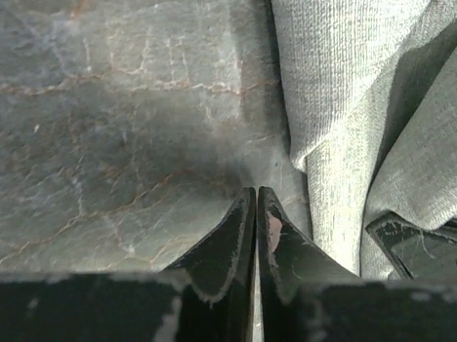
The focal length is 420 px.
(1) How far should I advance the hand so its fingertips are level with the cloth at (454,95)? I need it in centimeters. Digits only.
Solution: 2.5
